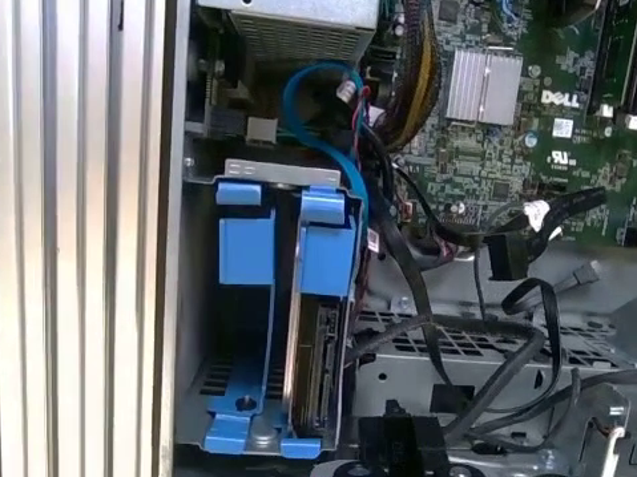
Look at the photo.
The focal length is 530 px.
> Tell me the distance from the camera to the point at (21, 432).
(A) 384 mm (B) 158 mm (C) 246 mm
(A)
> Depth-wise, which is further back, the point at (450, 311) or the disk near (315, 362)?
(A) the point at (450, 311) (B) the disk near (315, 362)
(A)
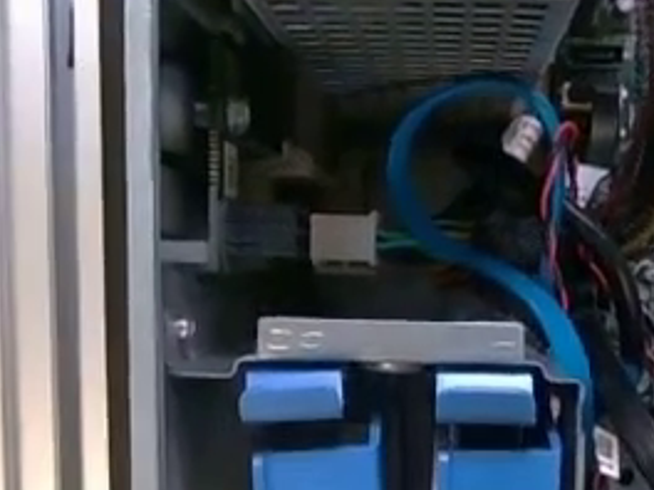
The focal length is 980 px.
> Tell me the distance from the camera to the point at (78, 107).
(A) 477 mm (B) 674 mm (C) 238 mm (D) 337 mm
(D)
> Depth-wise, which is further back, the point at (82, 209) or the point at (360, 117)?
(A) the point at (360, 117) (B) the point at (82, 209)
(B)
